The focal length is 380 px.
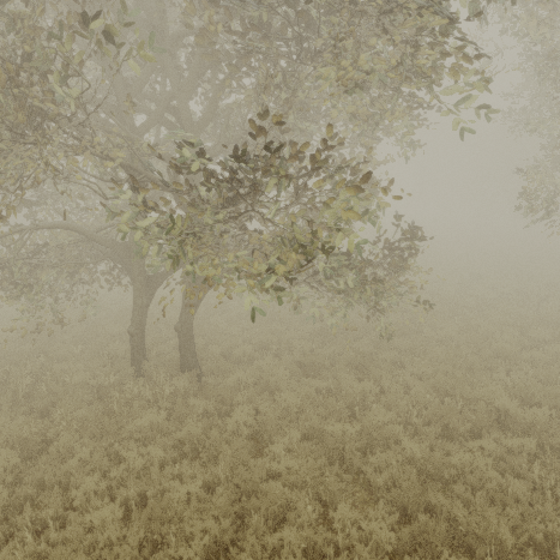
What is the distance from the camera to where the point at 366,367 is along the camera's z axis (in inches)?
400

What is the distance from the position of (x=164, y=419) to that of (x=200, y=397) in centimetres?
125

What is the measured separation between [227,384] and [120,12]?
7.83m

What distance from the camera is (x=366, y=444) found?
767cm

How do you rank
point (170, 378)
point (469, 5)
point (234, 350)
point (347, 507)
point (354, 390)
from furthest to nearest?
point (234, 350) → point (170, 378) → point (354, 390) → point (347, 507) → point (469, 5)

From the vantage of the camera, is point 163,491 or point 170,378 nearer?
point 163,491

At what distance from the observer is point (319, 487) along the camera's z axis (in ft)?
20.3

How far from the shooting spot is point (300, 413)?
8.76m

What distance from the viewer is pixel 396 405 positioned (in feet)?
28.6

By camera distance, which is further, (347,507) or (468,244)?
(468,244)

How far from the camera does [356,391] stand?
8877mm

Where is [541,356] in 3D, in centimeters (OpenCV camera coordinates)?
(684, 197, 1055)

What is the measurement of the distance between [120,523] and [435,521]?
4519 millimetres

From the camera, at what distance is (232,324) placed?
13.2m

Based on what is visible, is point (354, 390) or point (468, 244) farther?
point (468, 244)

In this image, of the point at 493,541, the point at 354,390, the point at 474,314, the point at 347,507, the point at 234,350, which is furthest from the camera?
the point at 474,314

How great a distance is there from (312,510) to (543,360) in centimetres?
804

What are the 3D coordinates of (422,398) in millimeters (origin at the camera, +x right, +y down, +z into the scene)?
(3072, 2545, 8661)

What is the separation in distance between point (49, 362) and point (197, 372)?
3926 millimetres

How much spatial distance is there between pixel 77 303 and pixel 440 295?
1534cm

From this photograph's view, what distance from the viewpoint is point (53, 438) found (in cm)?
770

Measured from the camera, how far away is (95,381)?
9.51 m
